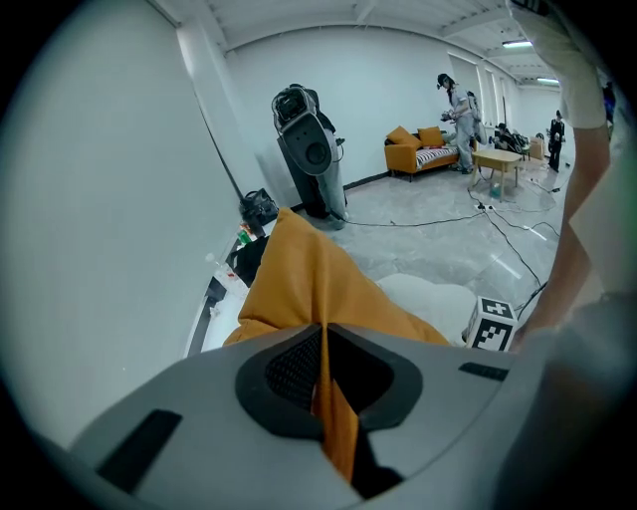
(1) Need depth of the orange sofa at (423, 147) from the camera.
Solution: 1.87m, roughly.
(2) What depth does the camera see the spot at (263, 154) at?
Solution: Somewhere near 1.81m.
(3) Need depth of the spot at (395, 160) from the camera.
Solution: I'd estimate 2.02m.
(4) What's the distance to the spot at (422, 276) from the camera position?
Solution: I'd estimate 0.81m.
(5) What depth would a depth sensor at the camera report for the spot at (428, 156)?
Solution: The depth is 1.65m.
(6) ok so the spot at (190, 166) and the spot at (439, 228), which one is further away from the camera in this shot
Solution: The spot at (439, 228) is deeper.
